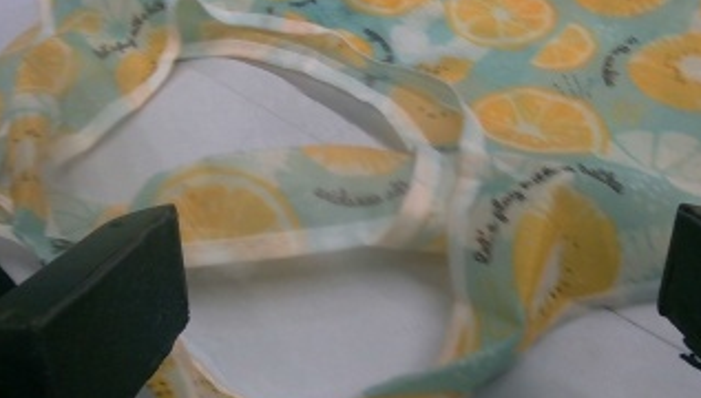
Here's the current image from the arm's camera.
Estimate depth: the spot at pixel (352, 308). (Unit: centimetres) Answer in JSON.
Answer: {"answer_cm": 15.6}
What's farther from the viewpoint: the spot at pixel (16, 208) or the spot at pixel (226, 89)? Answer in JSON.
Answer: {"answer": "spot at pixel (226, 89)"}
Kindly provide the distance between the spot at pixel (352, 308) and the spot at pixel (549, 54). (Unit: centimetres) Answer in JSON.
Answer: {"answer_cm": 13.3}
